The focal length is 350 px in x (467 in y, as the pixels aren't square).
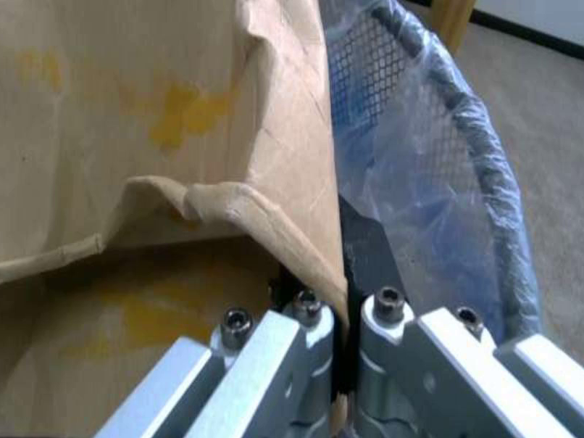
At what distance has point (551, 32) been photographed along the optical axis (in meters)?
1.638

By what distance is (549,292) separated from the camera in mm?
733

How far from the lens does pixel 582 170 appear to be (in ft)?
3.485

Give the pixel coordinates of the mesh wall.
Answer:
(495, 192)

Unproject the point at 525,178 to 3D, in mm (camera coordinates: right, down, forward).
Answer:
(653, -84, 976)

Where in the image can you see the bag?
(125,98)

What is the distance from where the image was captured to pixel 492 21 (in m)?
1.662

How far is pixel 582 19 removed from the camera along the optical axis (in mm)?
1591

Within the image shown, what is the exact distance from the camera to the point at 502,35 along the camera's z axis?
5.422 ft

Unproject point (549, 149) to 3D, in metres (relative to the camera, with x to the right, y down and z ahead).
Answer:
(0.813, -0.164, 1.100)

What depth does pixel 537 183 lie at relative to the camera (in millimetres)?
974

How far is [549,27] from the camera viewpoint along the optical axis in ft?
5.348
